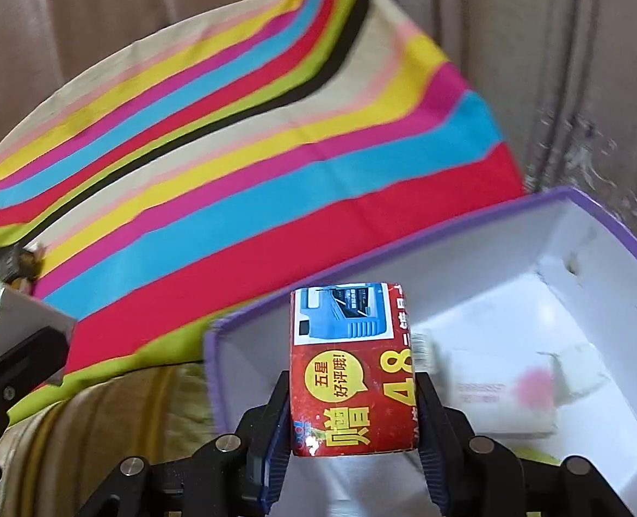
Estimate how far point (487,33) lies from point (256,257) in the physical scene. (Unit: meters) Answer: They're about 0.71 m apart.
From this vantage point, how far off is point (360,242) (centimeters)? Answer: Looks like 22 cm.
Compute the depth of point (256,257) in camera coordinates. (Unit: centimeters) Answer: Somewhere near 23 cm.
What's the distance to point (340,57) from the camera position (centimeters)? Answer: Estimated at 38 cm.
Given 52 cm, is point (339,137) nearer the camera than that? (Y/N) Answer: Y
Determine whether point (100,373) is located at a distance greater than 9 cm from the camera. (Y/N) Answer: Y
